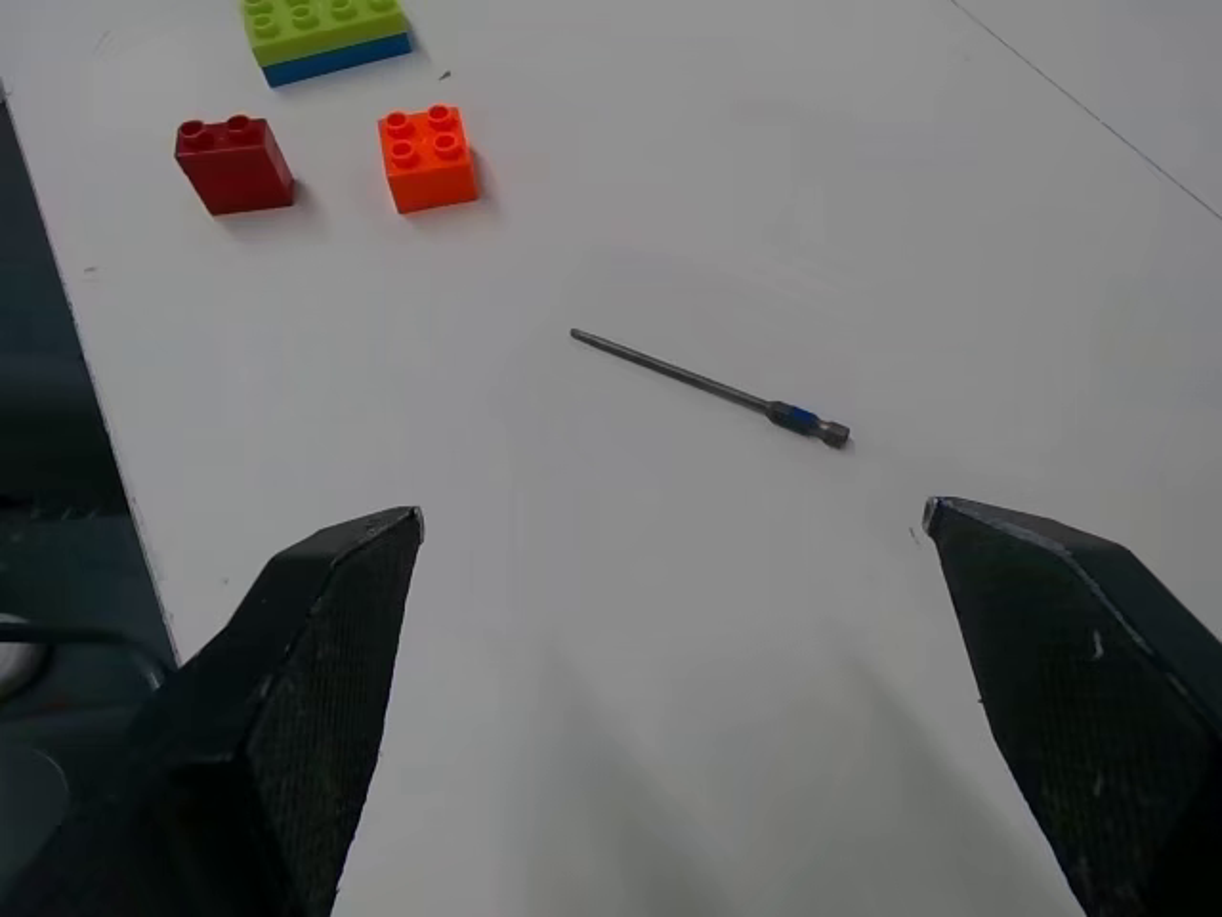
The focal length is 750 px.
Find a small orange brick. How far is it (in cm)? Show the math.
Location: (426, 153)
Edges: (418, 114), (437, 205)
Size in pixels = √((437 − 418)² + (205 − 114)²) = 93 px
Real size ≈ 3.6 cm
Distance from the camera = focal length × real size / size in pixels = 750 × 3.6 / 93 = 29.0 cm
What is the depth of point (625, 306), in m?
0.26
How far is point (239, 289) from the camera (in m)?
0.27
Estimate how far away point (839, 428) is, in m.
0.23
